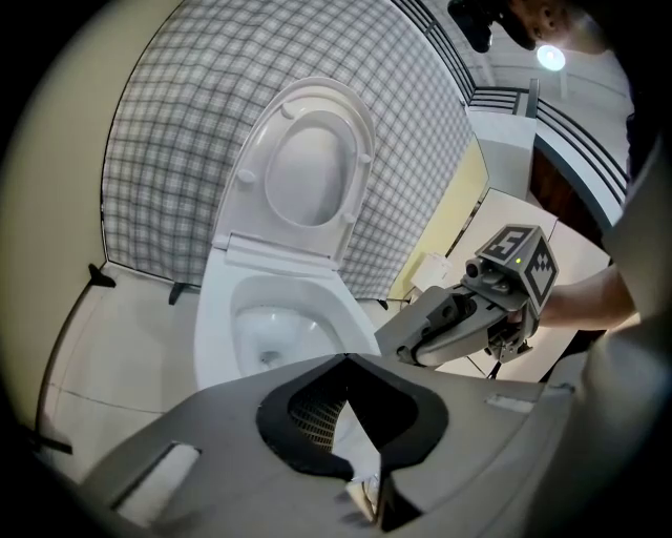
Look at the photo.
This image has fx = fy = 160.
Between point x=280, y=281 and point x=396, y=135, the greater distance from the camera belongs to point x=396, y=135.
A straight line from point x=202, y=213 to point x=461, y=149 would be 1705 mm long.
The depth of point x=212, y=379 is 127 mm.
Between point x=255, y=238 and point x=202, y=213, the one that comes first in depth is point x=255, y=238.
The camera is separated from point x=461, y=149 by 872 mm.
The camera is separated from point x=197, y=286 by 633 mm.
The estimated distance from point x=197, y=286 to point x=212, y=379 is 752 mm.
A string stretched from point x=255, y=238 to point x=396, y=135 would measure 841 mm.
